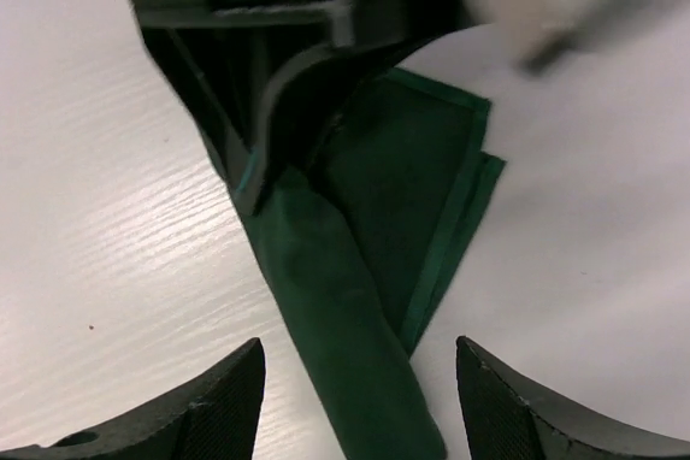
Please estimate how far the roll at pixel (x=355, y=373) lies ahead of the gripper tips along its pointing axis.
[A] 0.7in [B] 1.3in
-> [A]
